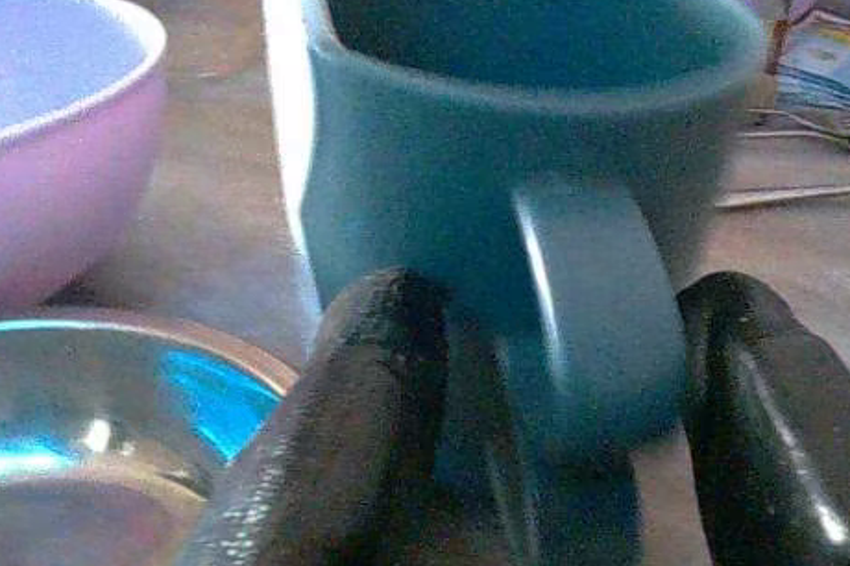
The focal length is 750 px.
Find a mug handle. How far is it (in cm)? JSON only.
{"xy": [595, 383], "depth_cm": 7.3}
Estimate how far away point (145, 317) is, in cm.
15.2
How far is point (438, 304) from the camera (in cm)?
9.6
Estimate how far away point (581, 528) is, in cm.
8.8
